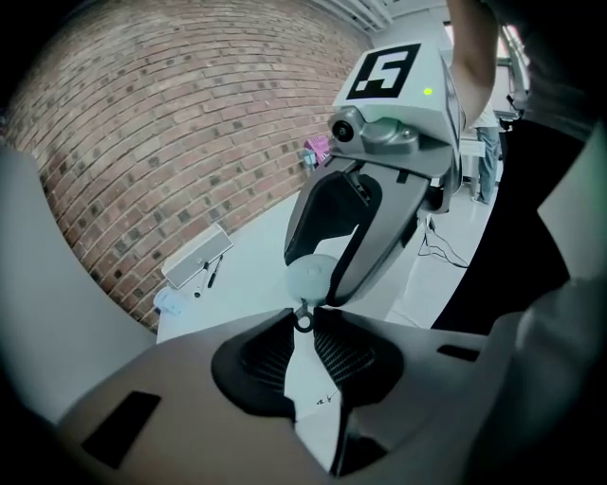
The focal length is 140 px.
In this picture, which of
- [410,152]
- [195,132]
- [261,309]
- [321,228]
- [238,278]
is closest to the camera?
[410,152]

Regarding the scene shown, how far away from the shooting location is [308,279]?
0.406 feet

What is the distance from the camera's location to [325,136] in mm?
765

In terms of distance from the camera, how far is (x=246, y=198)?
59.5cm

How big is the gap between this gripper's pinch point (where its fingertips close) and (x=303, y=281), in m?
0.02

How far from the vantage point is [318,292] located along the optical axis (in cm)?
11.3

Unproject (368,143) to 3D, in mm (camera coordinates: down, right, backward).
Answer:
(-84, 57, -103)

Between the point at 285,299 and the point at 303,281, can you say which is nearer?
the point at 303,281

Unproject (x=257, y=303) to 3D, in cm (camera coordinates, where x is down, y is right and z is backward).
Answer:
(11.5, -8.1, -24.0)

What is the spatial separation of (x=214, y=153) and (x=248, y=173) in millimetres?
165

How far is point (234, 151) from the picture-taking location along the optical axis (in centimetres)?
51.0

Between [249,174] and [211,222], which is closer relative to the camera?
[211,222]

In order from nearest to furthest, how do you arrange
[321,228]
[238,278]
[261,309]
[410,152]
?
[410,152]
[321,228]
[261,309]
[238,278]

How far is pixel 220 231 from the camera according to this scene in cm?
43.2

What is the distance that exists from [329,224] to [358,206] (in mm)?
36

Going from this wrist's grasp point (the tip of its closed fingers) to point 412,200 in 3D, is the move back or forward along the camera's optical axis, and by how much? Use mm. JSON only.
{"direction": "back", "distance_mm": 24}

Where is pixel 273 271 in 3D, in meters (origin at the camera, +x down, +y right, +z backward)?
(0.067, -0.061, -0.298)

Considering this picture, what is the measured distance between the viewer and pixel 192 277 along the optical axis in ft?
1.28

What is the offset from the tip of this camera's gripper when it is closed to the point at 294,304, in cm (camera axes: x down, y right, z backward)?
(4.9, -2.1, -10.6)

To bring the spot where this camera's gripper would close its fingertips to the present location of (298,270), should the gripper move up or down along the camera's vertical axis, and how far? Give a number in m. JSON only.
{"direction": "up", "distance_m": 0.025}

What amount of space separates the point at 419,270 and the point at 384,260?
0.20m

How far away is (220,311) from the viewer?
0.817ft

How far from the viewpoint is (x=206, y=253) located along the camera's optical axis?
16.26 inches

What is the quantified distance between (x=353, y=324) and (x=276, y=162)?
0.73 m

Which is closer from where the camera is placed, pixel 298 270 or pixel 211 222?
pixel 298 270

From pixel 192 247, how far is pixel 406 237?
54.4 centimetres

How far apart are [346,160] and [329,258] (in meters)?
0.10
